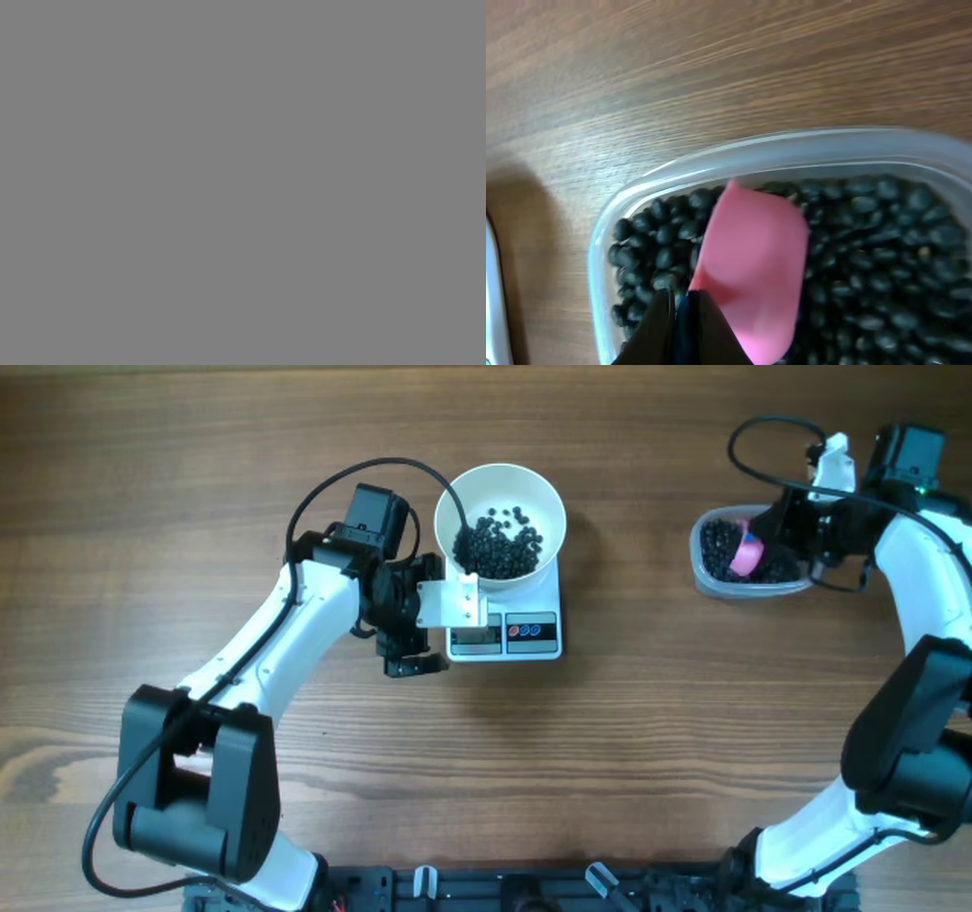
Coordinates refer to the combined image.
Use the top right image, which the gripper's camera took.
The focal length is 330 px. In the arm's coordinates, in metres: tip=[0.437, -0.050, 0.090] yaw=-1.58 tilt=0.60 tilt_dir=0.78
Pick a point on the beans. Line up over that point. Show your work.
Beans: pixel (872, 257)
Where the gripper would land: (764, 241)
Error right in the image ~ 0.051 m
Error up in the image ~ 0.003 m
Image right, in the arm's axes = (cos(yaw), sin(yaw)) = (cos(-1.58), sin(-1.58)) = (-0.009, -1.000)
Image up, in the arm's axes = (-sin(yaw), cos(yaw)) = (1.000, -0.009)
Move = error right * image right + error up * image up = 0.051 * (-0.009, -1.000) + 0.003 * (1.000, -0.009) = (0.003, -0.051) m
Target = tip + move = (0.437, -0.050) + (0.003, -0.051) = (0.440, -0.101) m
Distance to move = sqrt(0.003**2 + (-0.051)**2) = 0.051 m
Lined up already (within 0.02 m)? 0.051 >= 0.02, so no
